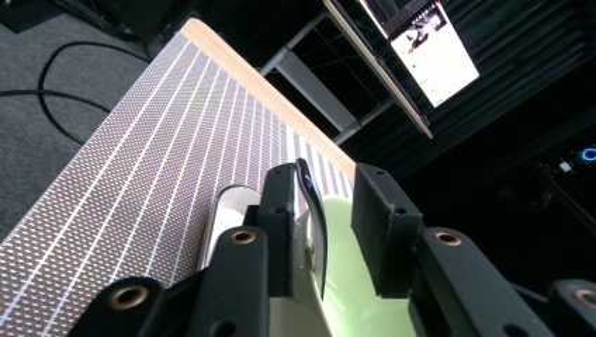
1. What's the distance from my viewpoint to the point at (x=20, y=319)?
10.1 cm.
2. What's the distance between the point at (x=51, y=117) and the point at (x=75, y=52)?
35.4 cm.
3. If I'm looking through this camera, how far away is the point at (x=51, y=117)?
88.6 cm.
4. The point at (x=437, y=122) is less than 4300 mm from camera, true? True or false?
True.
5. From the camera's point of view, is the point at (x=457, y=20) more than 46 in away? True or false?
True.
